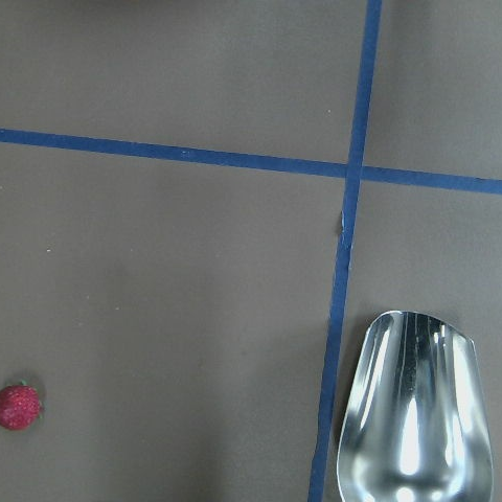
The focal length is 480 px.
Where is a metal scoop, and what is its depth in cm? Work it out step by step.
Pixel: (416, 419)
Edge pixels: (347, 406), (483, 406)
Size in pixels = 483 − 347 = 136 px
Actual size ≈ 9.1 cm
Distance = focal length × actual size / size in pixels = 480 × 9.1 / 136 = 32.1 cm
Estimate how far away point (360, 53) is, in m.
0.344
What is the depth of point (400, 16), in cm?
34.3
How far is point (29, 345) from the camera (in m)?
0.356
